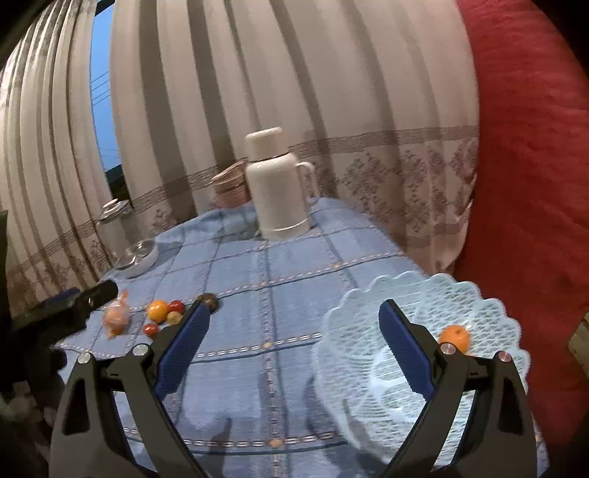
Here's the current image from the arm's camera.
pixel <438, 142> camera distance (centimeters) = 65.6
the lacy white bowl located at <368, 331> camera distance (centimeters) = 22.6
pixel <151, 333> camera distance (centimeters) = 29.0
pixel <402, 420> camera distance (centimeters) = 13.7
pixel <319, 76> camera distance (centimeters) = 55.8
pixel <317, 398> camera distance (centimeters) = 18.6
